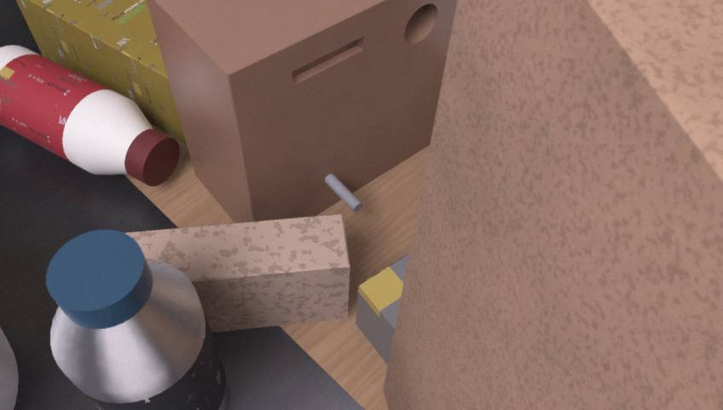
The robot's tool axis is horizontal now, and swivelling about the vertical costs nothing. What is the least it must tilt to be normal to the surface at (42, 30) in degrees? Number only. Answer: 0
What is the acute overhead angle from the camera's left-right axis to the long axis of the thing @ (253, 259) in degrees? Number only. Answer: 8
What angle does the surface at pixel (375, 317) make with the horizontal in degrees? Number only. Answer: 90
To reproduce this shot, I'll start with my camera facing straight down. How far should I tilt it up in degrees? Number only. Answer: 36
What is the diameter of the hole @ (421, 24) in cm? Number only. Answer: 2.2
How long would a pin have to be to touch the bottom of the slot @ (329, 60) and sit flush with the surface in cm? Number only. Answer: 0.4
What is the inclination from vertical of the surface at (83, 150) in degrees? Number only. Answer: 22
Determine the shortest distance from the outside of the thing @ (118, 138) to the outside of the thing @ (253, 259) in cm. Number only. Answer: 5.5
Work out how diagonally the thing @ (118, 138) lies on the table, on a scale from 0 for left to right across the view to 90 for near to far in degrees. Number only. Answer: 30
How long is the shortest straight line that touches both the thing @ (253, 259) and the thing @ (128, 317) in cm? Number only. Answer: 0.5
